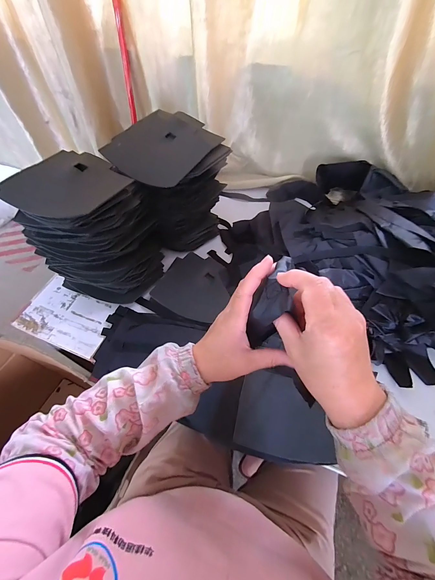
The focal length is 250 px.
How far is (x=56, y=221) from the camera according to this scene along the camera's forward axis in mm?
504

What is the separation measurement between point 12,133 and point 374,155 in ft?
5.414

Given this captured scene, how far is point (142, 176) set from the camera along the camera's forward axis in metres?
0.545

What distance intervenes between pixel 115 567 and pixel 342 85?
101.3 centimetres

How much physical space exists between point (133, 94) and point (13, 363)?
1117 millimetres

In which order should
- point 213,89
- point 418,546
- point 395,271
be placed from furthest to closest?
point 213,89, point 395,271, point 418,546

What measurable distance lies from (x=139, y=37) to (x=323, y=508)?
1.311 metres

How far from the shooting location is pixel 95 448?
29.1cm

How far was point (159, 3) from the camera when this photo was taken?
0.705m

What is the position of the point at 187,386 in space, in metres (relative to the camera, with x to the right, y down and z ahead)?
(-0.035, 0.110, 0.288)

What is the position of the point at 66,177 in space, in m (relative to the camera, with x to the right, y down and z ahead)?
(-0.320, -0.238, 0.533)

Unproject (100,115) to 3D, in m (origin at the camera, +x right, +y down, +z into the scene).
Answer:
(-0.449, -0.668, 0.968)

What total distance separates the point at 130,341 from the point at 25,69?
1.224 m

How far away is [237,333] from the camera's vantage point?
27.5 centimetres

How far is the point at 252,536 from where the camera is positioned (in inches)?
11.66

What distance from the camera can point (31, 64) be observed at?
97.4 cm

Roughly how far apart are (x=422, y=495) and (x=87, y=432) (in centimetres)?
32.8

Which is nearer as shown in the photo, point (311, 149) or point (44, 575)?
point (44, 575)

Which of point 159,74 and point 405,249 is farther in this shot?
point 159,74

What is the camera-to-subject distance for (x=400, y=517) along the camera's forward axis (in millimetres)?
215

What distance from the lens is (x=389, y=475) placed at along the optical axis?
200mm

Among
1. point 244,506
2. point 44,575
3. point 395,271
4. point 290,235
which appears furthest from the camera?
point 290,235
